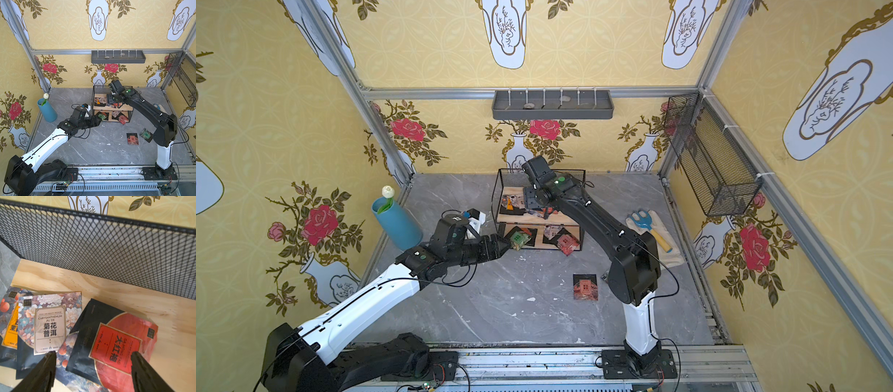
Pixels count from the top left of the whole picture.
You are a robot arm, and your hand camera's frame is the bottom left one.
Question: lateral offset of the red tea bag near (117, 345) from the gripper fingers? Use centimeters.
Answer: It comes to 3 centimeters to the right.

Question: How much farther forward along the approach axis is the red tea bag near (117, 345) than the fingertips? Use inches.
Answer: The red tea bag near (117, 345) is 1 inch ahead.

